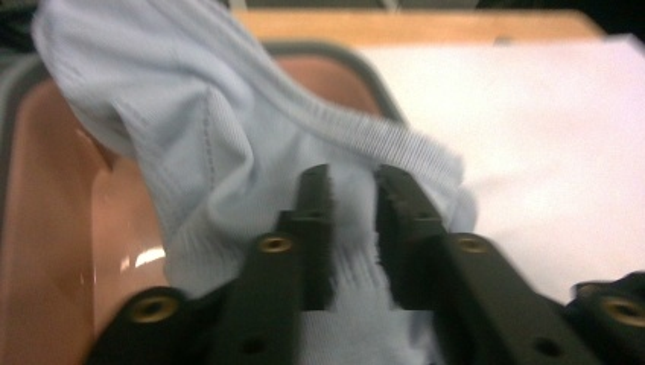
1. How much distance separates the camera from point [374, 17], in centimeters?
approx. 45.0 cm
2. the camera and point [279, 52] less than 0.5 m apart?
yes
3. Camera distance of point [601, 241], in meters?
approx. 0.302 m
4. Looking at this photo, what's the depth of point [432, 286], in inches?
approx. 3.0 in
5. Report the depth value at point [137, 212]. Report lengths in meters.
approx. 0.218 m
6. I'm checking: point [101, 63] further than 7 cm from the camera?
yes
